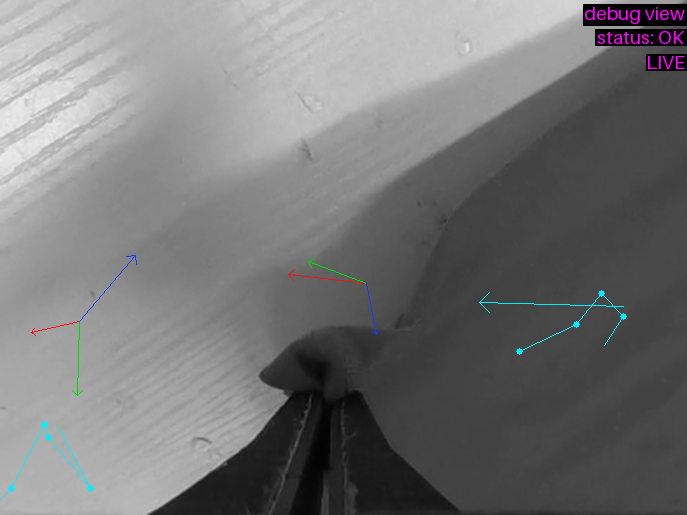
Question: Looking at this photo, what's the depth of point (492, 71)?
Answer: Approx. 192 mm.

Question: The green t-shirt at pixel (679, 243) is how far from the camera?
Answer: Approx. 219 mm.

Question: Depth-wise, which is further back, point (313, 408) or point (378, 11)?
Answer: Point (378, 11).

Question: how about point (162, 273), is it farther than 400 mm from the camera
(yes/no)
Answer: No.

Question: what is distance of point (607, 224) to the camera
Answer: Approx. 211 mm.

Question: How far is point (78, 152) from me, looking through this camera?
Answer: Approx. 174 mm.

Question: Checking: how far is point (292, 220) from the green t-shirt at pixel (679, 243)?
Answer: Approx. 125 mm.

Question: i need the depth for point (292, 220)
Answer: Approx. 190 mm.

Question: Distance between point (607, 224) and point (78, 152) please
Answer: Approx. 152 mm.

